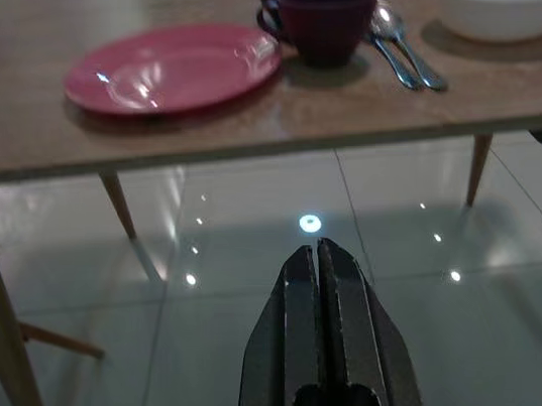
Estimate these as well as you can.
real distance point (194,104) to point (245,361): 295 millimetres.
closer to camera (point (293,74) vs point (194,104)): Point (194,104).
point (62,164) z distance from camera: 337 millimetres.
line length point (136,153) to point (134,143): 16 millimetres.
